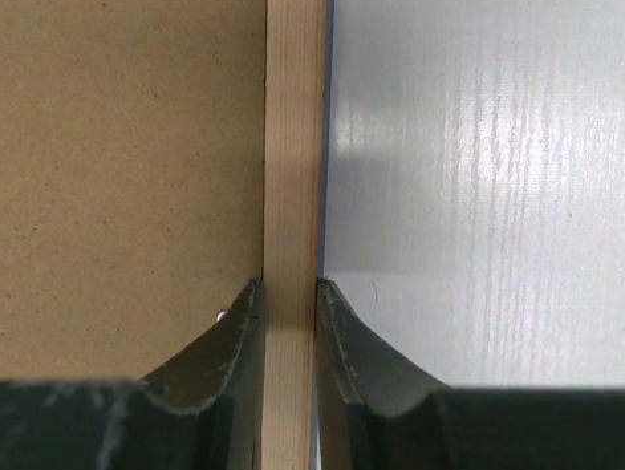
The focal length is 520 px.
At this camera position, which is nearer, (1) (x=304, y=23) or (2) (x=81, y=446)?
(2) (x=81, y=446)

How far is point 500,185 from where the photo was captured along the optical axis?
143mm

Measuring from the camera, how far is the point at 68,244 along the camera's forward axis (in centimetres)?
16.4

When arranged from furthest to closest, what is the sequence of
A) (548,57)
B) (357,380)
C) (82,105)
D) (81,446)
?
(82,105), (548,57), (357,380), (81,446)

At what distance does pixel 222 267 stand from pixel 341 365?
81mm

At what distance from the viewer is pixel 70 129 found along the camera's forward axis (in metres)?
0.16

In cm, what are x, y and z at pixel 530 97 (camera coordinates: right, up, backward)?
(5.7, 3.6, -13.7)

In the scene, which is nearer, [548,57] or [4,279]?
[548,57]

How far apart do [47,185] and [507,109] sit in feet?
0.46

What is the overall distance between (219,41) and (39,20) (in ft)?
0.19

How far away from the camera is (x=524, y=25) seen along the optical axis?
134mm

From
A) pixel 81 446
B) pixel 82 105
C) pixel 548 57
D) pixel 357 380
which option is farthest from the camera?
pixel 82 105

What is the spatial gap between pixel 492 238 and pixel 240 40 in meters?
0.09

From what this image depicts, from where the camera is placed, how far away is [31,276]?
168 millimetres

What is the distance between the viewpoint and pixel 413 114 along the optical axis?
143 millimetres

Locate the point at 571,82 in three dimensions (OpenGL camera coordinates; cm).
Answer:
(6.7, 3.9, -13.5)

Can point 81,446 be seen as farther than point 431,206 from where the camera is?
No

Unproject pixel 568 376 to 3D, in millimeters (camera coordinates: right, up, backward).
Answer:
(75, -41, -152)

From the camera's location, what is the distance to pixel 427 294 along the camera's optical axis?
153mm

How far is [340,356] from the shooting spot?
0.09 metres

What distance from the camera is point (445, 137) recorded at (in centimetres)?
14.3

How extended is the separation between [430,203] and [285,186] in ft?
0.14
